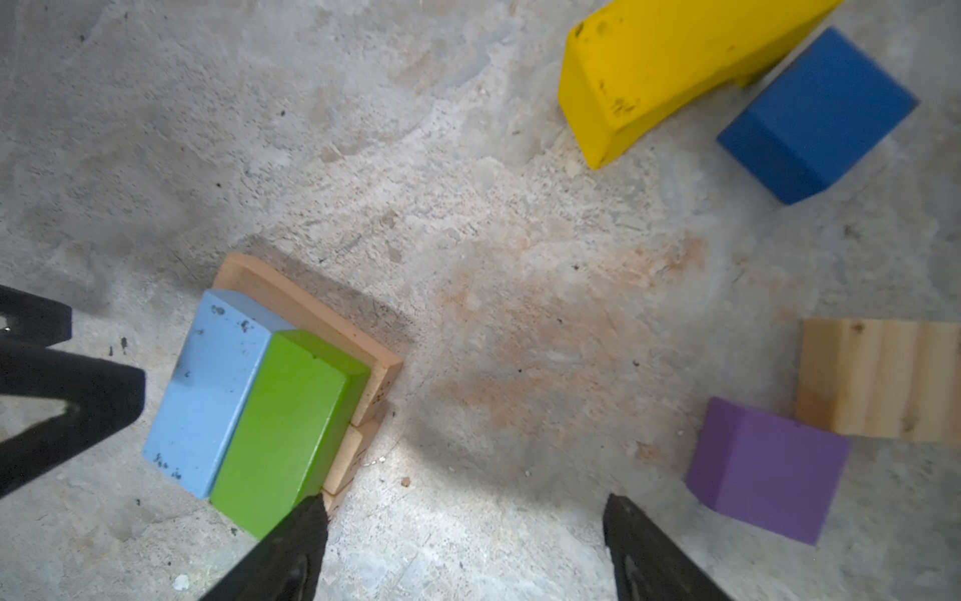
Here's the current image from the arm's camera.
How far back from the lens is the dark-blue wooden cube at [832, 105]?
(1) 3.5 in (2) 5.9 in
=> 1
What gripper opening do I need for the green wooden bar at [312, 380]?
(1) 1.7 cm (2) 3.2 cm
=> 2
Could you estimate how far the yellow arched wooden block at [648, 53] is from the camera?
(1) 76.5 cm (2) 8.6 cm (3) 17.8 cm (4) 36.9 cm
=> 2
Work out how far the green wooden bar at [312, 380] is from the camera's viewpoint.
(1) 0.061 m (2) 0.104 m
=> 2
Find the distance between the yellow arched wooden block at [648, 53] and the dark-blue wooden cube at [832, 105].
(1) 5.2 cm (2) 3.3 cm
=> 1
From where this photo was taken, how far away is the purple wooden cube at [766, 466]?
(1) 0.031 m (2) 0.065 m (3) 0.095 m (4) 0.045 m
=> 3
